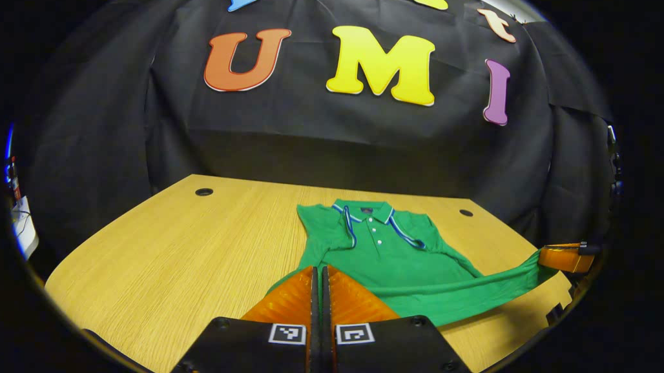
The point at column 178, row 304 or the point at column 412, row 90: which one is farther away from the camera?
point at column 412, row 90
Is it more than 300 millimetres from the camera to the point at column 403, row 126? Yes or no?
yes
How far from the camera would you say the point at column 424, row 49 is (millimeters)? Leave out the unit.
482
